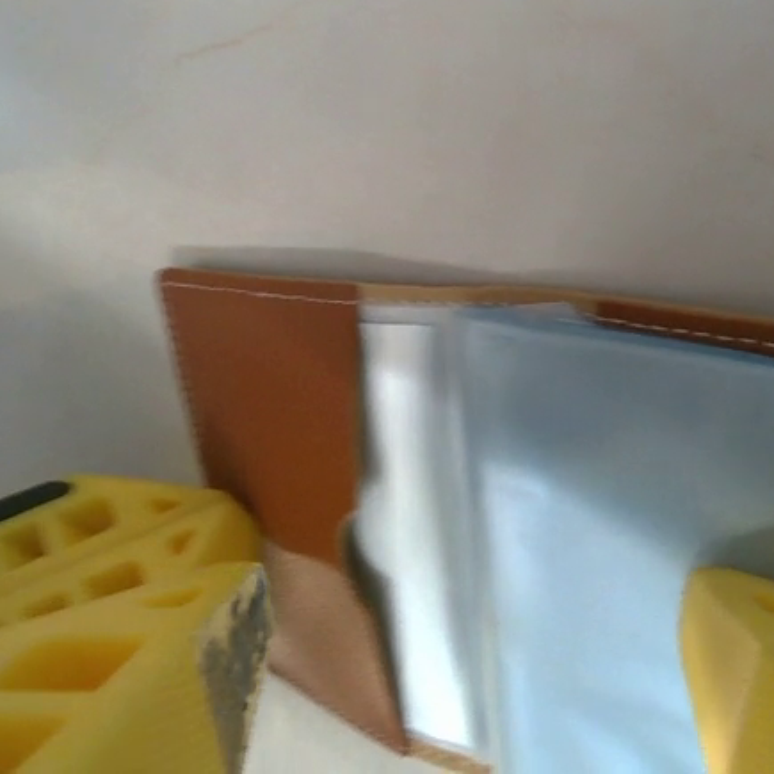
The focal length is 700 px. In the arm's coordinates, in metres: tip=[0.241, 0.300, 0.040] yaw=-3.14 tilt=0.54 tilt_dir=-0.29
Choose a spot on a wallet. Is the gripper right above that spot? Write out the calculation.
Wallet: at (488, 479)
Spot straight below the gripper: (539, 525)
Offset right in the picture ≈ -0.010 m
Offset up in the picture ≈ 0.005 m
Picture right, in the arm's axes = (cos(yaw), sin(yaw)) = (cos(-3.14), sin(-3.14)) = (-1.000, -0.002)
Picture up, in the arm's axes = (-sin(yaw), cos(yaw)) = (0.002, -1.000)
Move = offset right * picture right + offset up * picture up = -0.010 * (-1.000, -0.002) + 0.005 * (0.002, -1.000) = (0.010, -0.005) m
Target = tip + move = (0.241, 0.300) + (0.010, -0.005) = (0.251, 0.295) m
Distance to move = sqrt(0.010^2 + (-0.005)^2) = 0.011 m
Lined up (within 0.02 m)? 0.011 < 0.02, so yes
